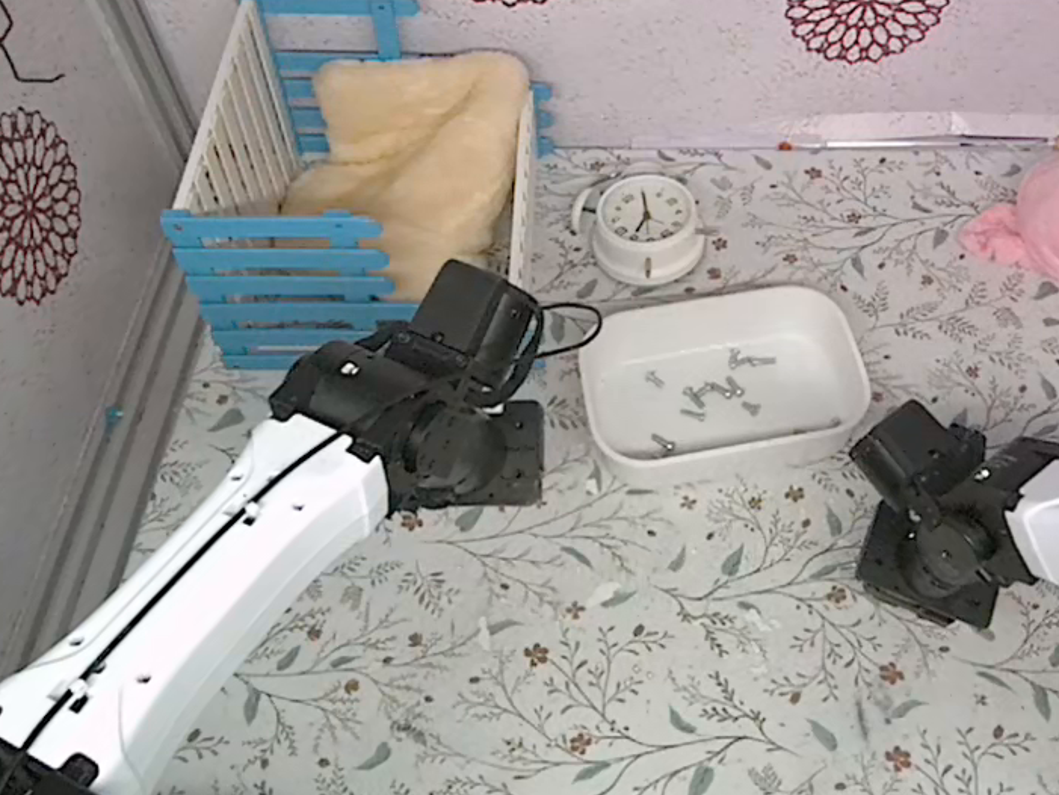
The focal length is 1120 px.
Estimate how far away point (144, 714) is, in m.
0.431
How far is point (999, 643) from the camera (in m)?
0.895
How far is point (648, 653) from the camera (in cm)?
89.3
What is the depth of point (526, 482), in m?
0.724
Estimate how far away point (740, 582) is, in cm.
93.0
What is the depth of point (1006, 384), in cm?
105.3
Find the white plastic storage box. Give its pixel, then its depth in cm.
(676, 387), 104.2 cm
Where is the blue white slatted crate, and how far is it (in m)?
(260, 271), 1.098 m
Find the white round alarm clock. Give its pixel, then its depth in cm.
(639, 227), 111.6 cm
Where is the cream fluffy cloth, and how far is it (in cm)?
(426, 147), 111.1 cm
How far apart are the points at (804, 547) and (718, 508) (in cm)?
8.0
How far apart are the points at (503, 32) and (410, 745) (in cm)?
67.8
